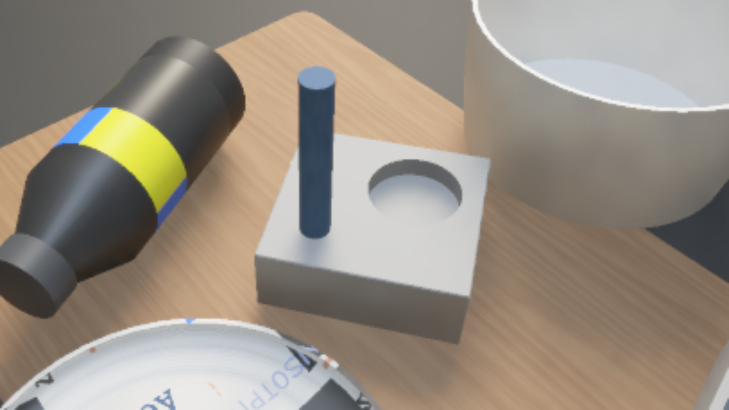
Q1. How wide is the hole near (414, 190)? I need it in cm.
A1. 3.6

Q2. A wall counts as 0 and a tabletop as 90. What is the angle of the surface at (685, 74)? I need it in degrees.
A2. 8

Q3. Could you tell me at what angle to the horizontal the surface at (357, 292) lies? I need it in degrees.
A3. 90

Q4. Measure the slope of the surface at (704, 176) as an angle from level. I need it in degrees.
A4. 84

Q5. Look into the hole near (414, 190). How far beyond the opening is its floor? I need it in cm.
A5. 0.9

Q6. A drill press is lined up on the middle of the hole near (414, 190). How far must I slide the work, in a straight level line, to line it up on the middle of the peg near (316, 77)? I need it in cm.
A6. 4.3

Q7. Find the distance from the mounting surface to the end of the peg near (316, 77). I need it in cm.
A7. 6.8

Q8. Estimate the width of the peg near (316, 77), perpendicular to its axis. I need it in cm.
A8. 1.2

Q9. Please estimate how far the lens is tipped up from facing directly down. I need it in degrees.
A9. 45

